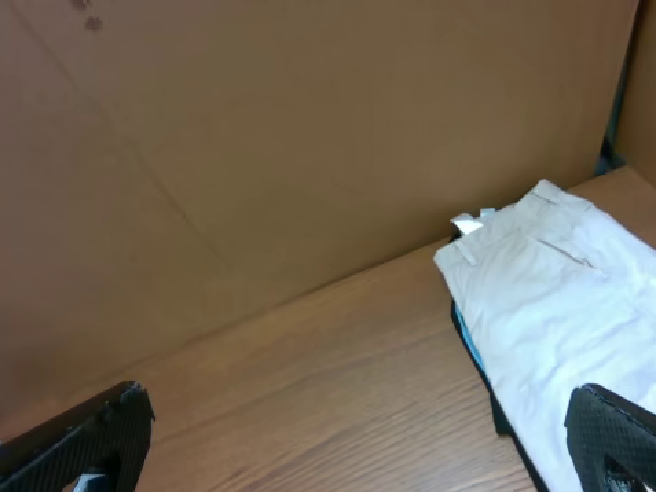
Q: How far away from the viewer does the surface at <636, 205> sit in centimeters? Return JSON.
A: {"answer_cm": 70.2}
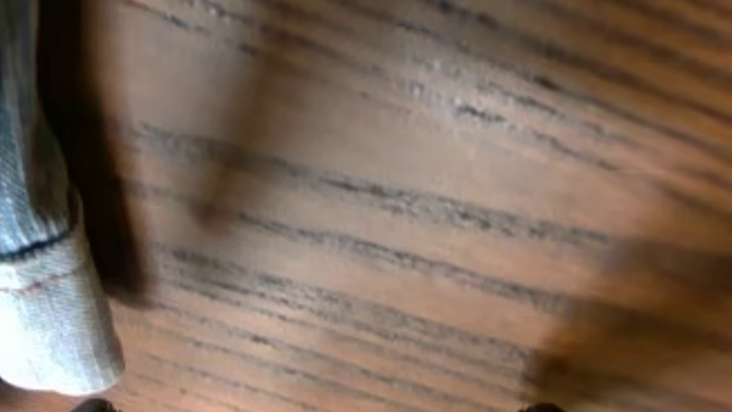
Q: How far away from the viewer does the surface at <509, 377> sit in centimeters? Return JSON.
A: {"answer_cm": 10.0}
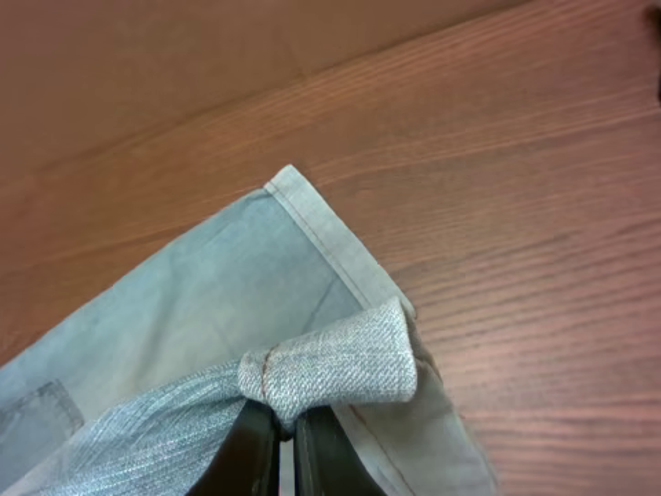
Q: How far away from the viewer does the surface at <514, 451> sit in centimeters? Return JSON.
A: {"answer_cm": 31.1}
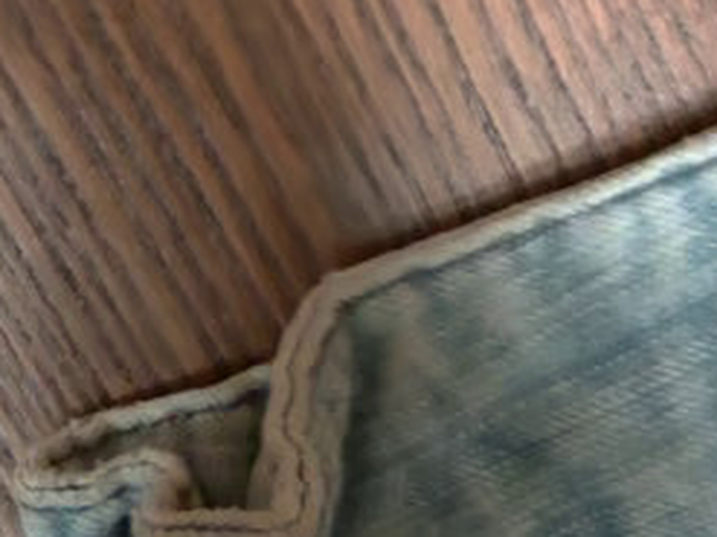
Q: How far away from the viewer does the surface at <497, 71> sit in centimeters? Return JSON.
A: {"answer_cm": 10.0}
